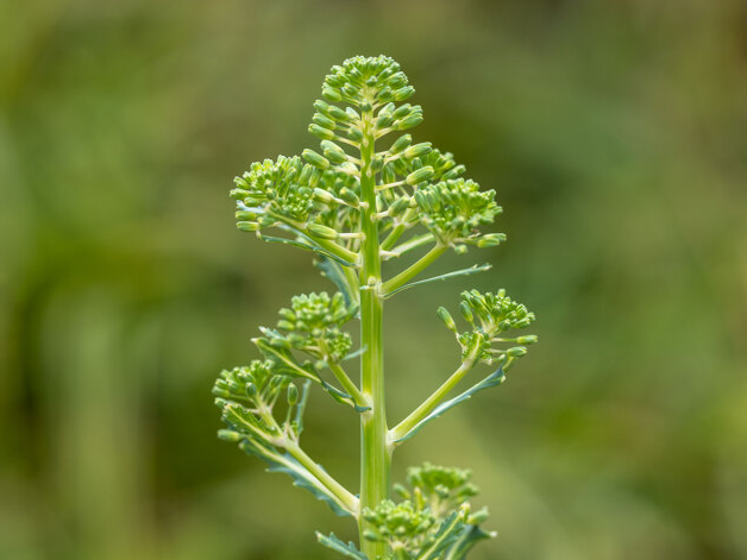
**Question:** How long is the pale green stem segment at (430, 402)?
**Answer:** 2.1 cm

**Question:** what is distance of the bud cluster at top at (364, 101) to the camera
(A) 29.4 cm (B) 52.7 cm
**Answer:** (A) 29.4 cm

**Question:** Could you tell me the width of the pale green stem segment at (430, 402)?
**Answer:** 0.2 cm

